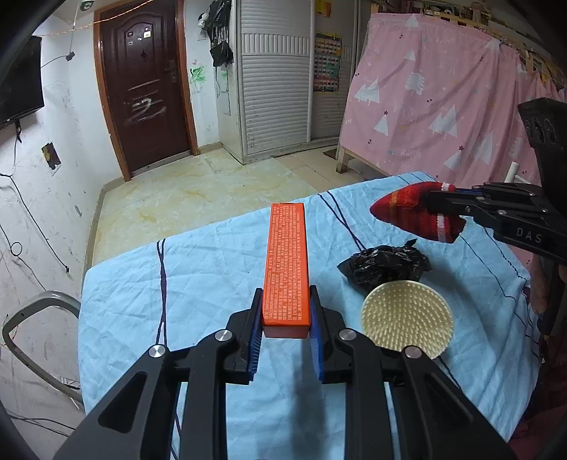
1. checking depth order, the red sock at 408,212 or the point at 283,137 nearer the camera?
The red sock at 408,212
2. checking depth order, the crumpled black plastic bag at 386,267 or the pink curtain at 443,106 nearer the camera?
The crumpled black plastic bag
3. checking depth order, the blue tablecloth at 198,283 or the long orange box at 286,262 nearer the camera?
The long orange box
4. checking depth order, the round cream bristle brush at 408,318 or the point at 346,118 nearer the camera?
The round cream bristle brush at 408,318
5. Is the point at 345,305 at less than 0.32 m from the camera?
Yep
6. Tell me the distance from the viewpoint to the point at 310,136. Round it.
210 cm
